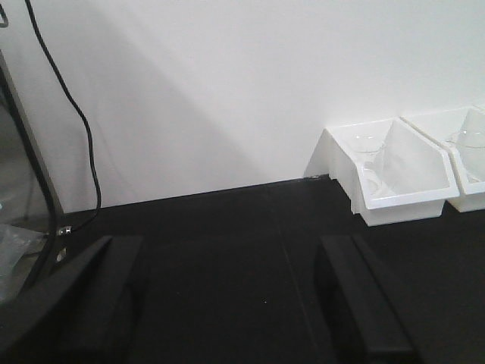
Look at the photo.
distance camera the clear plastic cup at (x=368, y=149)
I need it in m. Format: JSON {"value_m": 0.784}
